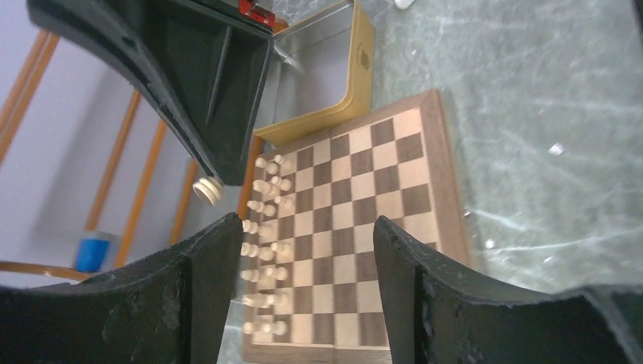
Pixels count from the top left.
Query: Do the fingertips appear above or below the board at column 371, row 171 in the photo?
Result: below
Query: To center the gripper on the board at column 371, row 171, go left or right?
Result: right
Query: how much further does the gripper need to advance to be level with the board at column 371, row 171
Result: approximately 174 millimetres
